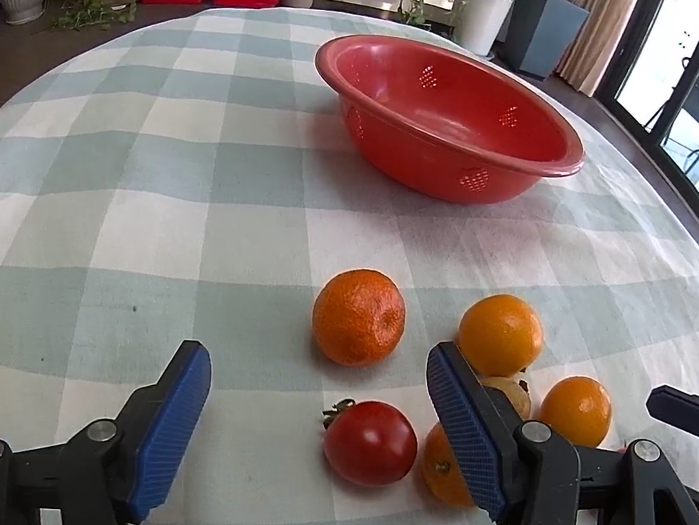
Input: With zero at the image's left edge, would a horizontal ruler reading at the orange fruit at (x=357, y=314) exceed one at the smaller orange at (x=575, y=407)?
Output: no
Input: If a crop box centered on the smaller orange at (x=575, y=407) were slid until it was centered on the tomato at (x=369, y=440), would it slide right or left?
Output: left
